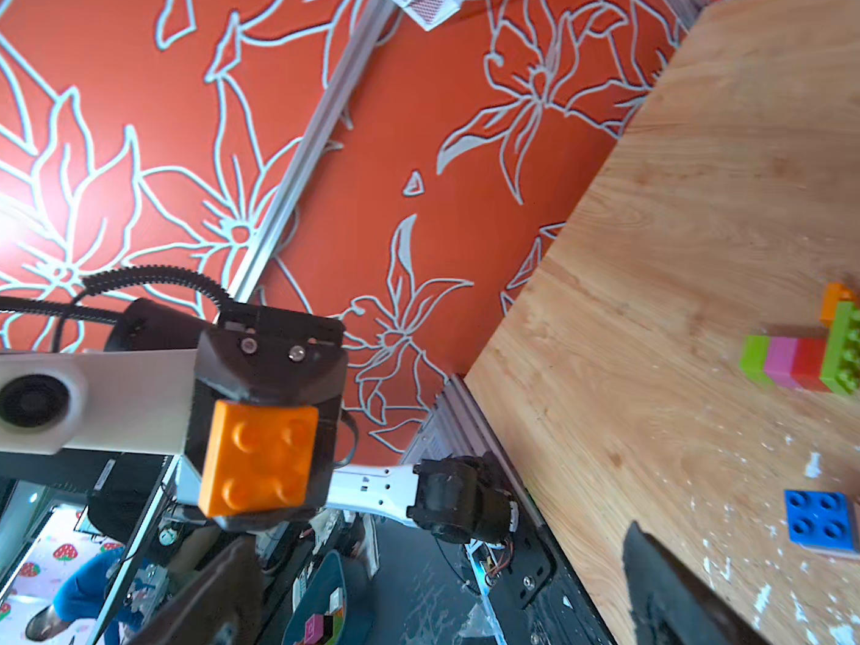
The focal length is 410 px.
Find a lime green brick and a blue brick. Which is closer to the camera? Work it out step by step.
Lime green brick: at (847, 349), depth ≈ 31.8 cm
Blue brick: at (823, 526), depth ≈ 26.3 cm
Comparison: 26.3 < 31.8
Answer: blue brick
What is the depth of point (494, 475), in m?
0.606
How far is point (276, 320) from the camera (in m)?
0.205
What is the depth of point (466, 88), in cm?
65.9
